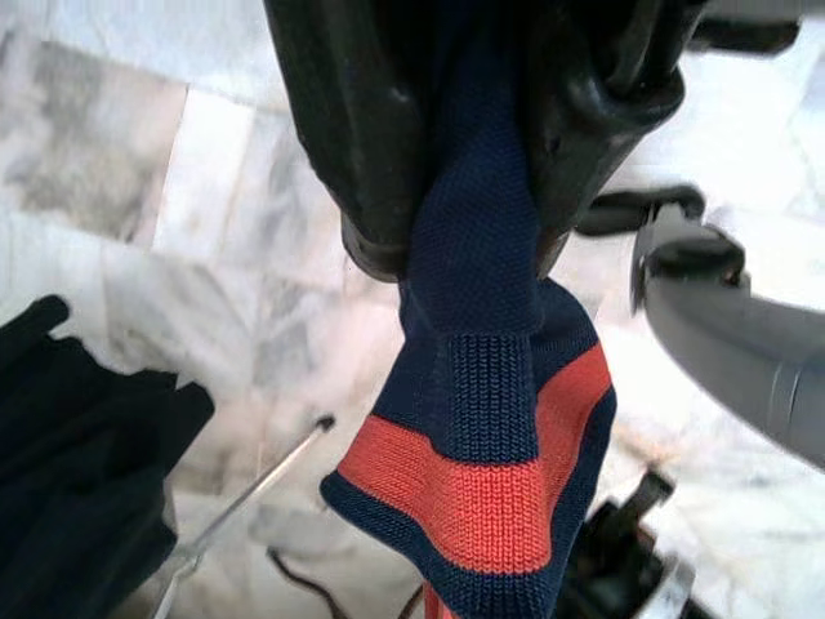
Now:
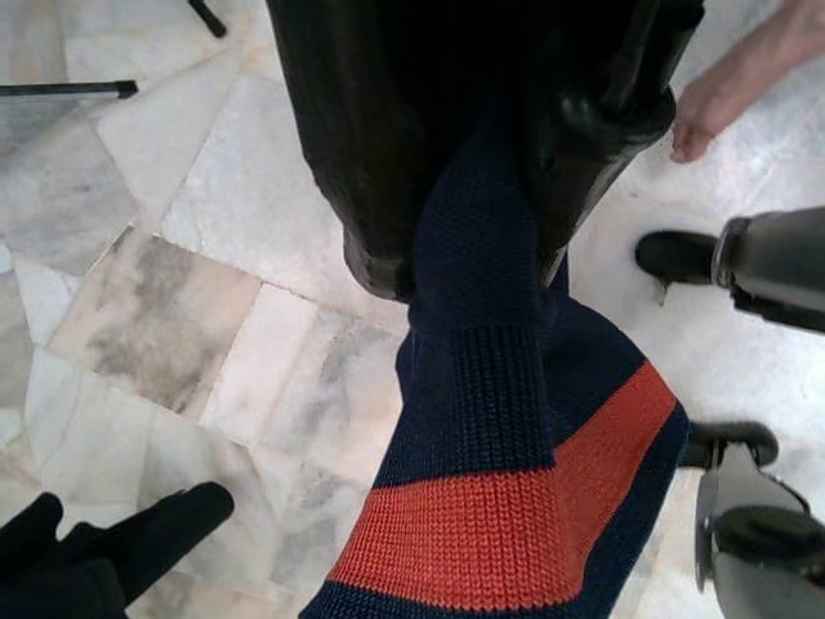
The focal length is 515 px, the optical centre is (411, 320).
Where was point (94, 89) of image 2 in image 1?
out of view
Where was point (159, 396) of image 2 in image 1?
[102, 228]
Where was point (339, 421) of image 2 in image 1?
[295, 230]
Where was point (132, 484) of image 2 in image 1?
[98, 319]
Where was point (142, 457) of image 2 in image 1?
[101, 292]
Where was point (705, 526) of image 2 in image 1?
[640, 264]
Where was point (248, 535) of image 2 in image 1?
[224, 349]
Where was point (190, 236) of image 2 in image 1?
[89, 37]
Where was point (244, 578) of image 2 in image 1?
[229, 387]
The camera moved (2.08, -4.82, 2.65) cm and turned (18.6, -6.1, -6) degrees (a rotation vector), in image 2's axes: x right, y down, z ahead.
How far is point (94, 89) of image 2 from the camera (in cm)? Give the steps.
In image 1: out of view, so can't triangulate
Depth by eye ≈ 80.4 cm
